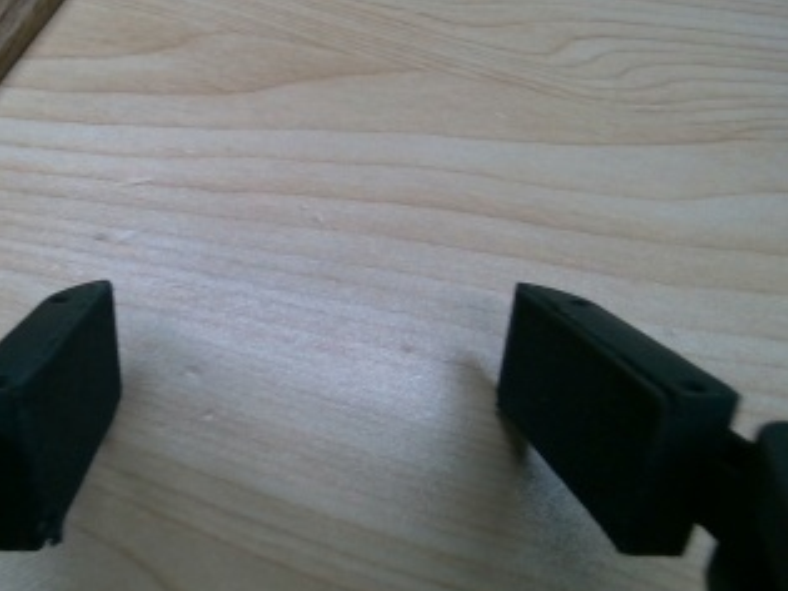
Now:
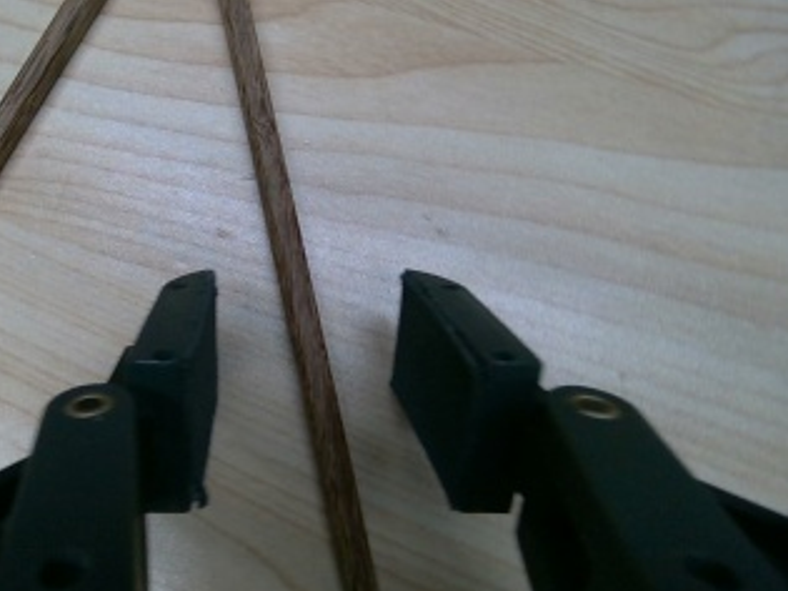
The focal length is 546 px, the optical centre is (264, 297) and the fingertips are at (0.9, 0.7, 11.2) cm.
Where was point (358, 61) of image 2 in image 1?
[235, 80]
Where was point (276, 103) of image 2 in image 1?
[156, 119]
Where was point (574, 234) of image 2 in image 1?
[447, 212]
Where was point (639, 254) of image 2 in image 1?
[511, 226]
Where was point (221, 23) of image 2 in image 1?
[105, 57]
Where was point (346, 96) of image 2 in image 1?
[223, 109]
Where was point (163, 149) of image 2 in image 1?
[45, 164]
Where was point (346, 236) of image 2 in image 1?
[224, 231]
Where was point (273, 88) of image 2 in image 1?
[154, 107]
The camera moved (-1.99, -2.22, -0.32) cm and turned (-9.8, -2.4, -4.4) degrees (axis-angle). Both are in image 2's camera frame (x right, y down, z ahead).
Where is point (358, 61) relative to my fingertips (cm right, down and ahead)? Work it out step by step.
In image 1: (235, 80)
Lens distortion: small
Corrected for the turn = (235, 80) rotated by (9.8, 2.4, 4.4) degrees = (278, -38)
Parallax in y = -38 - 61 = -99 px
Pixels from centre = -38 - 297 = -335 px
Depth = (focal length · move down - pixels from centre · move ahead) / parallax = (546 · (-2.22) - (-335) · (-0.32)) / (-99) = (-1212.12 - 107.2) / (-99) = -1319.32 / (-99) = 13.3 cm
Right of the camera = (x - centre x) · depth / focal length = (358 - 264) · 13.3 / 546 = 2.3 cm
Down from the camera = (y - centre y) · depth / focal length = (61 - 297) · 13.3 / 546 = -5.7 cm
Offset = (right, down, depth) - fingertips = (2.3, -5.7, 13.3) - (0.9, 0.7, 11.2) = (1.4, -6.4, 2.1) cm
Between the fingers? no
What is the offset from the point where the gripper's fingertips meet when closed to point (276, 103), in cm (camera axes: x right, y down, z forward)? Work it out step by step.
In image 1: (156, 119)
Lens distortion: small
Corrected for the turn = (156, 119) rotated by (9.8, 2.4, 4.4) degrees = (191, 3)
Parallax in y = 3 - 103 = -100 px
Pixels from centre = 3 - 297 = -294 px
Depth = (focal length · move down - pixels from centre · move ahead) / parallax = (546 · (-2.22) - (-294) · (-0.32)) / (-100) = (-1212.12 - 94.08) / (-100) = -1306.2 / (-100) = 13.1 cm
Right of the camera = (x - centre x) · depth / focal length = (276 - 264) · 13.1 / 546 = 0.3 cm
Down from the camera = (y - centre y) · depth / focal length = (103 - 297) · 13.1 / 546 = -4.7 cm
Offset = (right, down, depth) - fingertips = (0.3, -4.7, 13.1) - (0.9, 0.7, 11.2) = (-0.6, -5.4, 1.9) cm
Between the fingers? no
